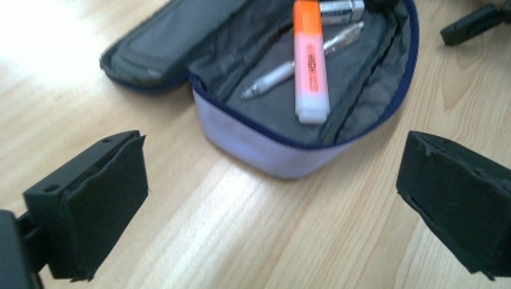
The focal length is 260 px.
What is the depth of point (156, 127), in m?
0.217
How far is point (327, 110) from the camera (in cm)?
19.7
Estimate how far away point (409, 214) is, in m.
0.180
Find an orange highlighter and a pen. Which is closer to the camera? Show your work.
Orange highlighter: pixel (312, 104), depth ~ 19.6 cm
Pen: pixel (348, 35), depth ~ 24.8 cm
Comparison: 19.6 < 24.8
Closer to the camera: orange highlighter
